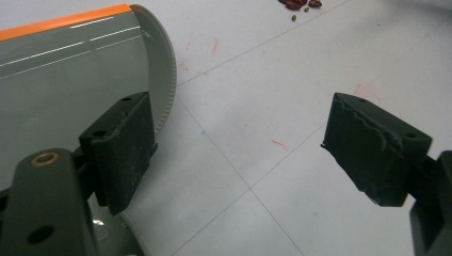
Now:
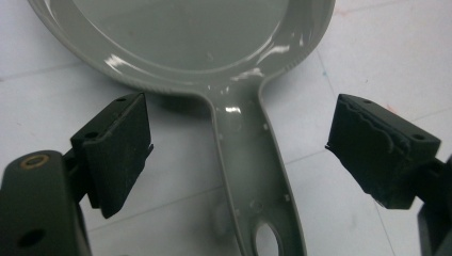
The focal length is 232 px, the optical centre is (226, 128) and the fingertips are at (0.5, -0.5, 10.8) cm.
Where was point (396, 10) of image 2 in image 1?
[250, 56]
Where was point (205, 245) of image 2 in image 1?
out of view
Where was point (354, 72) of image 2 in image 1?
[231, 120]
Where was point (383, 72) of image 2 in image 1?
[257, 111]
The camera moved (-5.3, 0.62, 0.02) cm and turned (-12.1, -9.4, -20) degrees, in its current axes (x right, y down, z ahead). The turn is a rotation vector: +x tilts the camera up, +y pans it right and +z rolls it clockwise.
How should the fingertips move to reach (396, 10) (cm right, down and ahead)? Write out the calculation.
Same point in image 1: (250, 56)
Lens distortion: small
Without the rotation = (250, 56) rotated by (12.1, 9.4, 20) degrees = (329, 16)
Shift in x = 329 − 396 = -67 px
Pixels from centre = 329 − 226 = 103 px
Depth = (focal length × move right − pixels from centre × move ahead) / shift = (232 × (-5.3) − 103 × 0.02) / (-67) = (-1229.6 − 2.06) / (-67) = -1231.66 / (-67) = 18.4 cm
Right of the camera ≈ 13.6 cm
Down from the camera ≈ -9.5 cm
Offset = (right, down, depth) − fingertips = (13.6, -9.5, 18.4) − (0.5, -0.5, 10.8) = (13.1, -9.0, 7.6) cm
Is that point where the fingertips would close? no
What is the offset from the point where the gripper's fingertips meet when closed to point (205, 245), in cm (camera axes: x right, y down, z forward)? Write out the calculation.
Same point in image 1: out of view, so can't triangulate
Estimated depth ≈ 12.8 cm
Right of the camera = (x − centre x) × depth / focal length = (205 − 226) × 12.8 / 232 = -1.2 cm
Down from the camera = (y − centre y) × depth / focal length = (245 − 128) × 12.8 / 232 = 6.5 cm
Offset = (right, down, depth) − fingertips = (-1.2, 6.5, 12.8) − (0.5, -0.5, 10.8) = (-1.7, 7.0, 2.0) cm
Is that point where the fingertips would close? no
